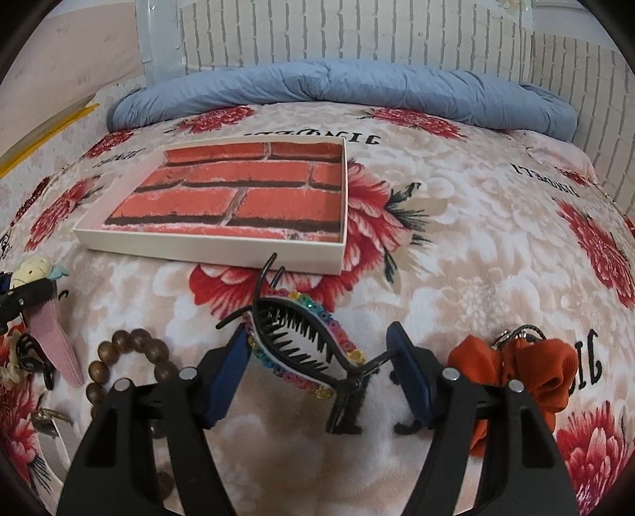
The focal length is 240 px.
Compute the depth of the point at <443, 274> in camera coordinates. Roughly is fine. ~20 cm
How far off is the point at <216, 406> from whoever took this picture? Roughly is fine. ~6 cm
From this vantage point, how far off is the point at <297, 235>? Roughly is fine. ~22 cm
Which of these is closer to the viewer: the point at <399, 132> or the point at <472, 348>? the point at <472, 348>
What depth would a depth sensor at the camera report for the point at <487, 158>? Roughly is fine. ~39 cm
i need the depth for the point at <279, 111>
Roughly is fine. ~57 cm
